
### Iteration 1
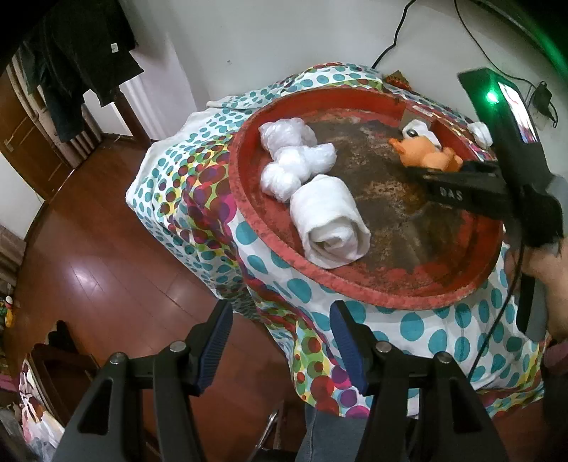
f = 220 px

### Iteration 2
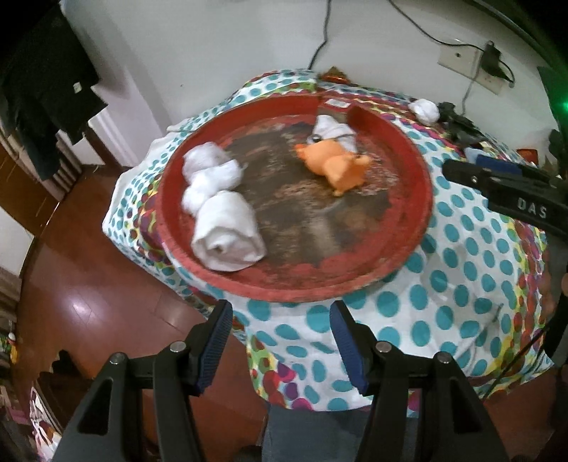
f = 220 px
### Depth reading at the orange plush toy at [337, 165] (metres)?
0.200 m

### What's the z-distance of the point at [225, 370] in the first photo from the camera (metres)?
0.653 m

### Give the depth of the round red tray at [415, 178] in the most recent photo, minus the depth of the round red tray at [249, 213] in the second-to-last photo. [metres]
0.050 m

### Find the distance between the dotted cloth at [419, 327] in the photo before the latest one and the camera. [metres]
0.146 m

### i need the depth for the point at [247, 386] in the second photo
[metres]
0.640 m

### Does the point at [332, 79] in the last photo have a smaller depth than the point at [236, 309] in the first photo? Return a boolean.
true

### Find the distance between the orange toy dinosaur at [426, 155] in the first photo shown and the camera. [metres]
0.173 m

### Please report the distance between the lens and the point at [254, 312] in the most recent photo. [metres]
0.196 m

